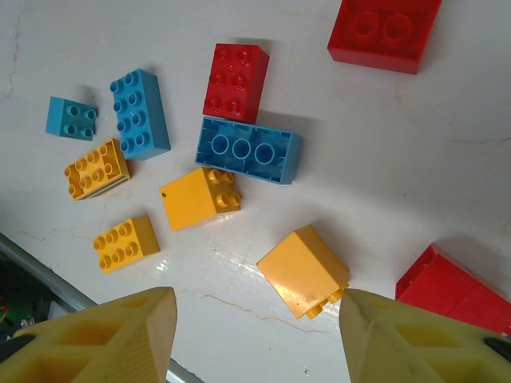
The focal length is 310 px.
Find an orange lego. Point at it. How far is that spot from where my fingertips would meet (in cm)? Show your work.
Where the fingertips would meet: at (258, 303), depth ≈ 9.4 cm
Orange lego: at (302, 267), depth ≈ 17.0 cm
Ahead = object depth − fingertip depth = 17.0 − 9.4 = 7.6 cm
Right of the fingertips ≈ 2.5 cm
Down from the fingertips ≈ 0.8 cm
Total distance = √(ahead² + right² + down²) = √(7.6² + 2.5² + 0.8²) = 8.0 cm
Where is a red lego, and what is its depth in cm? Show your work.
Location: (377, 33)
Edge pixels: (336, 21), (428, 37)
Apparent span = √((428 − 336)² + (37 − 21)²) = 93 px
Actual span ≈ 4.7 cm
Distance from the camera = focal length × actual span ÷ apparent span = 310 × 4.7 ÷ 93 = 15.7 cm
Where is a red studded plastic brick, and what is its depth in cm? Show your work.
Location: (240, 65)
Edge pixels: (229, 119), (243, 45)
Apparent span = √((243 − 229)² + (119 − 45)²) = 75 px
Actual span ≈ 4.7 cm
Distance from the camera = focal length × actual span ÷ apparent span = 310 × 4.7 ÷ 75 = 19.4 cm
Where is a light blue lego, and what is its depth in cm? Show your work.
Location: (72, 120)
Edge pixels: (68, 137), (74, 101)
Apparent span = √((74 − 68)² + (137 − 101)²) = 36 px
Actual span ≈ 3.1 cm
Distance from the camera = focal length × actual span ÷ apparent span = 310 × 3.1 ÷ 36 = 26.7 cm
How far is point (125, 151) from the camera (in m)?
0.235
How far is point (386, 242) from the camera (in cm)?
18.0
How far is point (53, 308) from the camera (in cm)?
31.8
